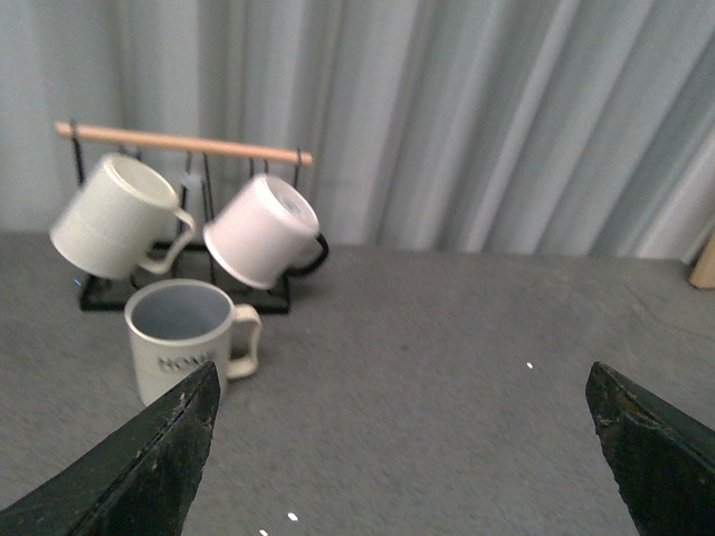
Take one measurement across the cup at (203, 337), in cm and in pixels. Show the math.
True size: about 10.9 cm
Endpoints: (130, 345), (260, 331)
Size in pixels = sqrt((260 - 130)^2 + (345 - 331)^2) = 131 px
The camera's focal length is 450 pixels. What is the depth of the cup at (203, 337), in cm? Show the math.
Depth = focal length * true size / size in pixels = 450 * 10.9 / 131 = 37.4 cm
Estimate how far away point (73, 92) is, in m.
0.50
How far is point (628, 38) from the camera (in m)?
0.63
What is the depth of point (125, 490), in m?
0.07
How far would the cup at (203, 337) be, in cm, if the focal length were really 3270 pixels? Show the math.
Depth = focal length * true size / size in pixels = 3270 * 10.9 / 131 = 272.1 cm
